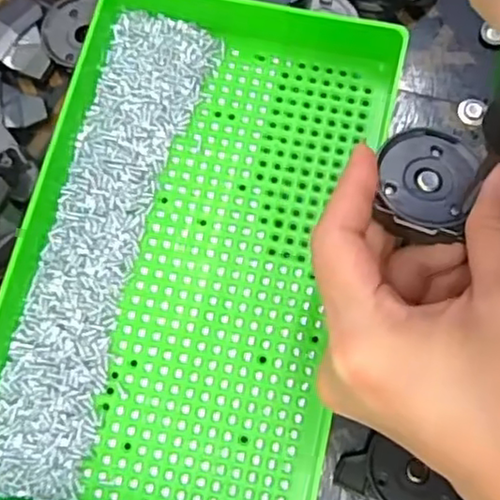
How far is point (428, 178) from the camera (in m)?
0.25
